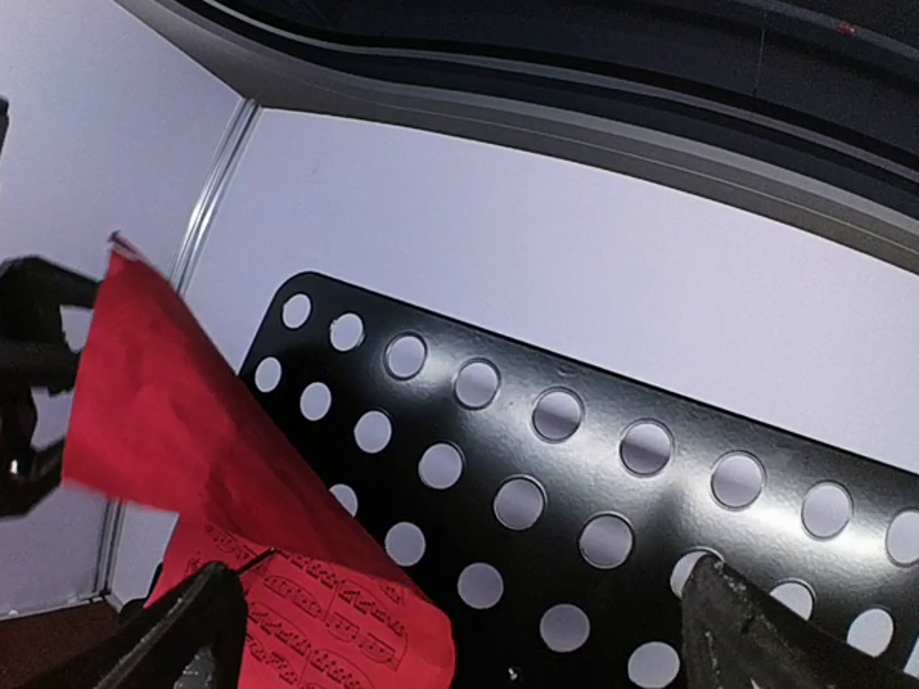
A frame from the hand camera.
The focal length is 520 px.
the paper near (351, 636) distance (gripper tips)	7.2 inches
